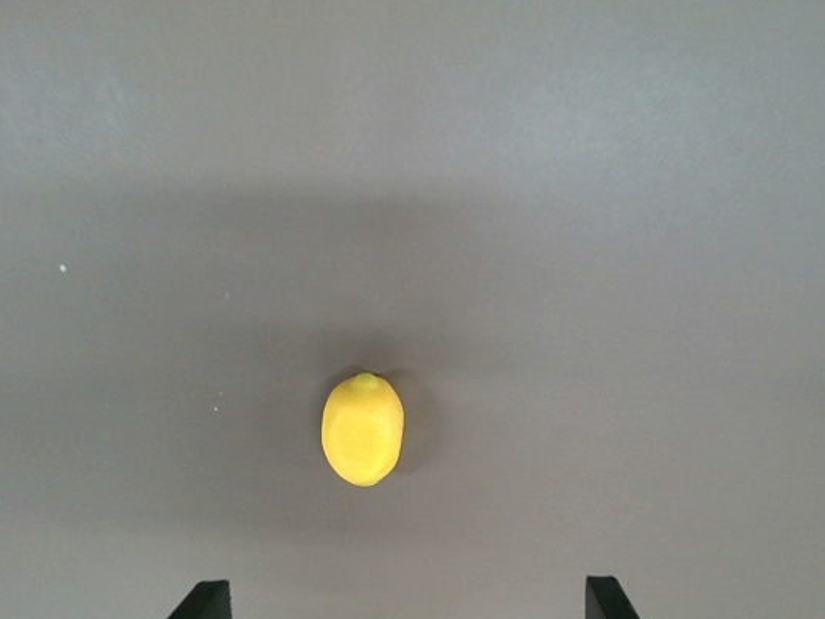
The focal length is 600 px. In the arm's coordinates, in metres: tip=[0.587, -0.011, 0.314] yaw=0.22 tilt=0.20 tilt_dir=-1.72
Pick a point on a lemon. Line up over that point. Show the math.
Lemon: at (362, 412)
Where the gripper would land: (459, 322)
Error right in the picture ~ -0.069 m
Error up in the picture ~ -0.056 m
Picture right, in the arm's axes = (cos(yaw), sin(yaw)) = (cos(0.22), sin(0.22)) = (0.976, 0.218)
Picture up, in the arm's axes = (-sin(yaw), cos(yaw)) = (-0.218, 0.976)
Move = error right * picture right + error up * picture up = -0.069 * (0.976, 0.218) + (-0.056) * (-0.218, 0.976) = (-0.055, -0.070) m
New position = tip + move = (0.587, -0.011) + (-0.055, -0.070) = (0.532, -0.081) m
Length of the move = sqrt((-0.055)**2 + (-0.070)**2) = 0.089 m
Lined up before the move (within 0.02 m)? 0.089 >= 0.02, so no
